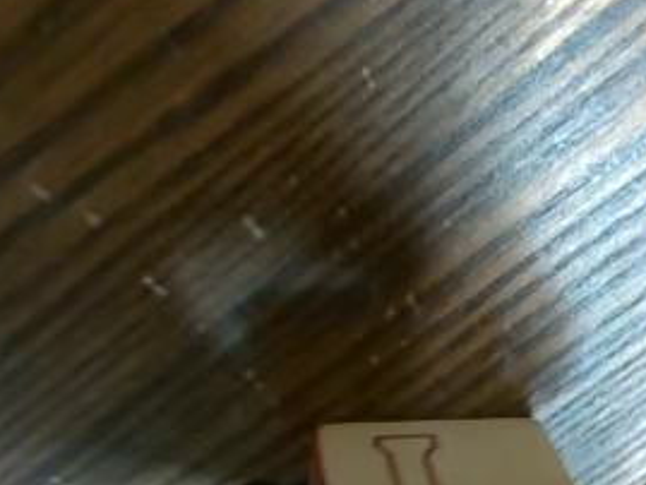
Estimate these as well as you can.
Check whether the distance from the camera to the spot at [431, 409] exceeds 0.064 metres.
=> yes
Tell me if the spot at [284, 54] is nearer to the camera than 0.2 metres.
=> yes
How far back from the lens is the spot at [591, 375]?
=> 0.103 metres
How far off is the spot at [231, 123] from whoever took this picture?
=> 0.082 metres
Distance of the spot at [212, 238] relative to the spot at [431, 409]?
=> 0.037 metres
Guess how far the spot at [390, 306] is from the lens.
=> 0.094 metres
Could you work out the distance between the spot at [231, 123] and the spot at [591, 375]?
=> 0.059 metres
